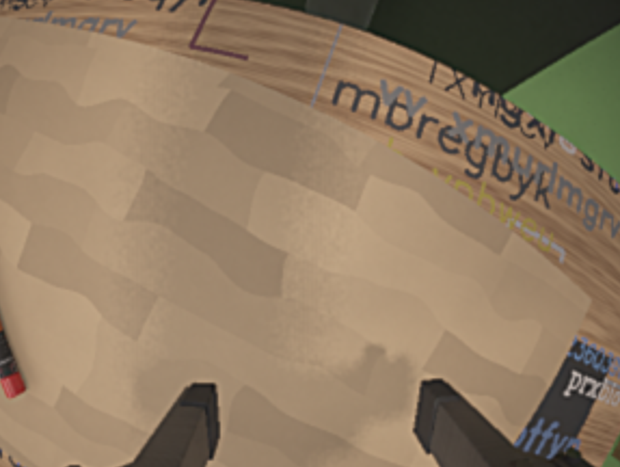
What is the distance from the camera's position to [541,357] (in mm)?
175

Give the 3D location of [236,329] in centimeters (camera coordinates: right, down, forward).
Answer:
(-3.5, 4.5, 16.4)

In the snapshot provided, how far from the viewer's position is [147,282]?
0.162m

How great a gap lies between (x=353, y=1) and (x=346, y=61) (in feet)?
0.899

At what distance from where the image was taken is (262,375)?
16.5 centimetres

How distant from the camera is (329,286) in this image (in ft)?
0.550

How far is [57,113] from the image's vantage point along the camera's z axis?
16.0 centimetres

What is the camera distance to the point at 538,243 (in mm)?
177

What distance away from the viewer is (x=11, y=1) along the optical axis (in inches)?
6.27

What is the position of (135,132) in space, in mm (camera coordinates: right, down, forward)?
(-85, -53, 163)

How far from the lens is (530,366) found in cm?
17.5

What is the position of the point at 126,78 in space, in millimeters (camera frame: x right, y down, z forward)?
(-92, -85, 163)

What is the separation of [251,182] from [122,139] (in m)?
0.071

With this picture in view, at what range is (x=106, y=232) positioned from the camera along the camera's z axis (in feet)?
0.529
